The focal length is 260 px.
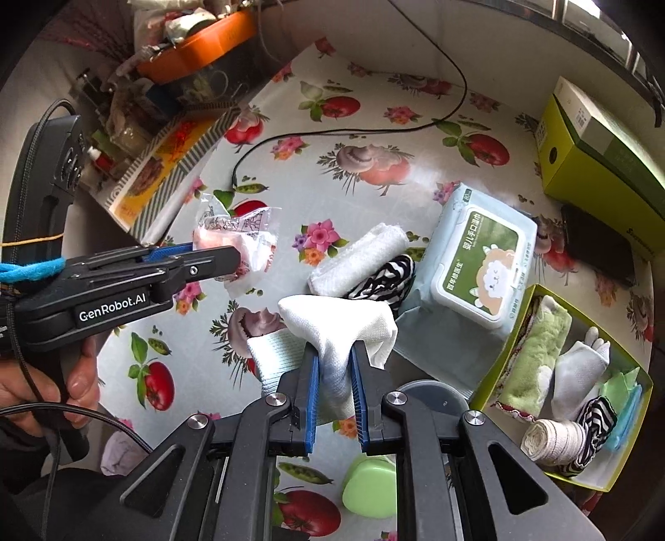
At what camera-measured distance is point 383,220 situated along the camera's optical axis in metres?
0.273

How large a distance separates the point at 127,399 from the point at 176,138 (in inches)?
21.78

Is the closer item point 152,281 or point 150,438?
point 152,281

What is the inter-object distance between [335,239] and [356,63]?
411 mm

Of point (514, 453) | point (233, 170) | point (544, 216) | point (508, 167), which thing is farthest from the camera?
point (233, 170)

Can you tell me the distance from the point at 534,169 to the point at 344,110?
0.315 metres

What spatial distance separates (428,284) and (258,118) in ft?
1.244

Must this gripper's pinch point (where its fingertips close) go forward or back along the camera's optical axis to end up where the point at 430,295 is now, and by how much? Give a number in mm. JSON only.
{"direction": "forward", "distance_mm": 47}

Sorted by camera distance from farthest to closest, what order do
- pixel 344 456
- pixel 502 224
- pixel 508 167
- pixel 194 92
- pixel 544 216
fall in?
pixel 194 92 → pixel 508 167 → pixel 544 216 → pixel 344 456 → pixel 502 224

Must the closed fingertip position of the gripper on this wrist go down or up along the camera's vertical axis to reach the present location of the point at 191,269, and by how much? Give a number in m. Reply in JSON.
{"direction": "up", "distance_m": 0.044}

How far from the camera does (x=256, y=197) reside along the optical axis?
1.061 feet

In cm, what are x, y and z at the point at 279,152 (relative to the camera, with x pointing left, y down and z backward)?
(7.9, -19.7, -34.5)

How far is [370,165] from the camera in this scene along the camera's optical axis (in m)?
0.302

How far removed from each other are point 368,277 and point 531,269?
18.8 cm

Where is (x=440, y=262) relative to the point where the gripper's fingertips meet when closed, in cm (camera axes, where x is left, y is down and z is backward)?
(-8.1, -5.2, -5.3)

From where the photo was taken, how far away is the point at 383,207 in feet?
0.914

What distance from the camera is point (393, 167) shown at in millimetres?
295

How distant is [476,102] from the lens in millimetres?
314

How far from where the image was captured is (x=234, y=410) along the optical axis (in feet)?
0.787

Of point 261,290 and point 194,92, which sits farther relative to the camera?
point 194,92

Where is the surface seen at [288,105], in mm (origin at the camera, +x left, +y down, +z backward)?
(75, -307, -362)

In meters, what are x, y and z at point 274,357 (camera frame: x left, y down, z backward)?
(0.028, 0.036, -0.117)

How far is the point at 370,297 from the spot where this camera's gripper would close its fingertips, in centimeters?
9.4

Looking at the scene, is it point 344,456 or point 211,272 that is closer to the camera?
point 211,272

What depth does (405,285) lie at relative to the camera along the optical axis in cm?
21.8

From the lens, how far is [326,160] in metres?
0.320

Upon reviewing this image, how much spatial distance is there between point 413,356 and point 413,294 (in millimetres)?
51
